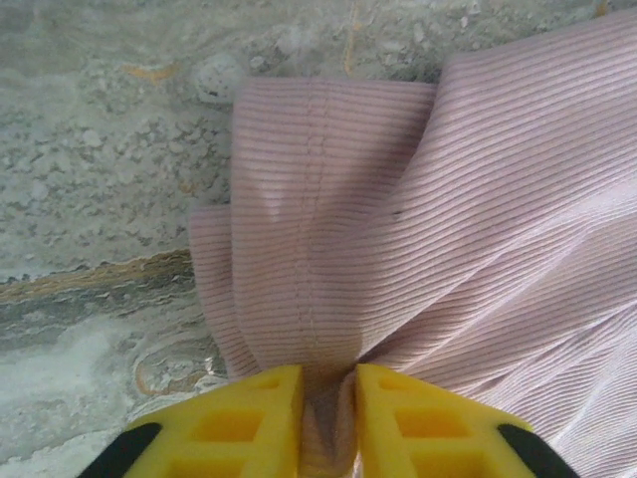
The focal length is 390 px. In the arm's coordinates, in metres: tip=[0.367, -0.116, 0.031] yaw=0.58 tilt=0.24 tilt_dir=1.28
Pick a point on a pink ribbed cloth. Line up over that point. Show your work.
Pink ribbed cloth: pixel (398, 229)
Spot straight below the gripper: (328, 386)
Gap right in the picture: about 0.014 m
Gap up in the picture: about 0.040 m
Picture right, in the arm's axes = (cos(yaw), sin(yaw)) = (cos(0.58), sin(0.58)) = (0.836, 0.548)
Picture up, in the arm's axes = (-sin(yaw), cos(yaw)) = (-0.548, 0.836)
Move = gap right * picture right + gap up * picture up = 0.014 * (0.836, 0.548) + 0.040 * (-0.548, 0.836) = (-0.010, 0.041) m
Goal = tip + move = (0.367, -0.116) + (-0.010, 0.041) = (0.357, -0.075) m
Distance to move = sqrt((-0.010)^2 + 0.041^2) = 0.042 m
Lined up before the move (within 0.02 m)? 0.042 >= 0.02, so no
